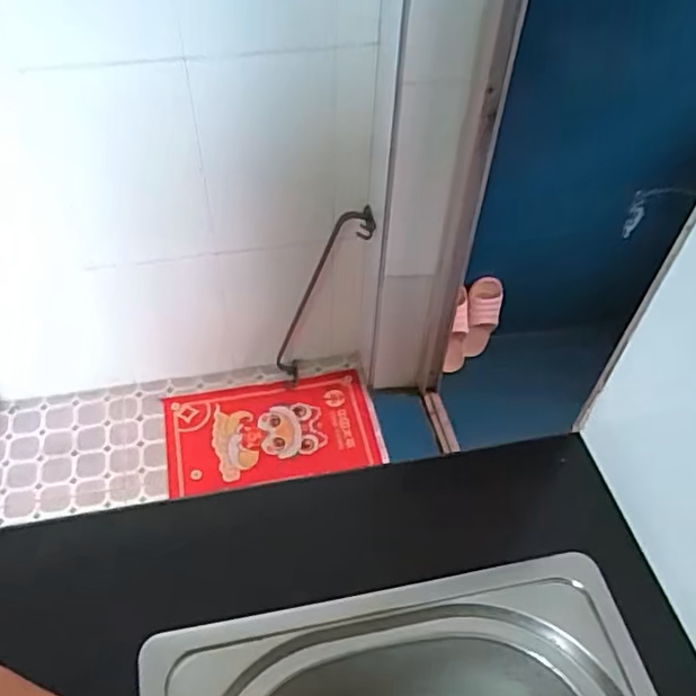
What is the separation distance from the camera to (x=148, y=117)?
43.07 inches

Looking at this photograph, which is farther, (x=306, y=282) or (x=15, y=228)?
(x=306, y=282)

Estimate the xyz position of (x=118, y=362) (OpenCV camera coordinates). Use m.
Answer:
(-0.531, 0.036, 1.515)

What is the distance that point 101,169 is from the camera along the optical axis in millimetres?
1188

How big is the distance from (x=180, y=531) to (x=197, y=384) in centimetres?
106.8

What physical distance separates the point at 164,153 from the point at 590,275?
123.5 centimetres

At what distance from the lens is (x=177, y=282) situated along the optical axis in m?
1.391

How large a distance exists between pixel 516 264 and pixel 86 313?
119.8cm

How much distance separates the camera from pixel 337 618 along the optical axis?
19.54 inches

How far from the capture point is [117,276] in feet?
4.411

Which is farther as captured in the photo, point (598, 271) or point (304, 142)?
point (598, 271)

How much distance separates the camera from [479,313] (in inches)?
64.97

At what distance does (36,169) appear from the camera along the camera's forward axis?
1213mm

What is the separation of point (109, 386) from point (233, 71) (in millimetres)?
780

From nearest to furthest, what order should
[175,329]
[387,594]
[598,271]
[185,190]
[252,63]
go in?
[387,594] < [252,63] < [185,190] < [175,329] < [598,271]

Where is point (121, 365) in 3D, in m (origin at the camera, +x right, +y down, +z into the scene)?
(-0.528, 0.044, 1.522)

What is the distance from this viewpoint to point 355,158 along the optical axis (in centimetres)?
128.9

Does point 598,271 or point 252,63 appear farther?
point 598,271

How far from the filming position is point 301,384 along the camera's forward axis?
64.57 inches

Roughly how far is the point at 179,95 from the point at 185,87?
15mm

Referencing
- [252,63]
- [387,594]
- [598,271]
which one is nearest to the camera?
[387,594]

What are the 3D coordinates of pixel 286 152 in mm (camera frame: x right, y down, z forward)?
(-115, -361, 1274)

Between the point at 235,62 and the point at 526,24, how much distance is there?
2.625 feet
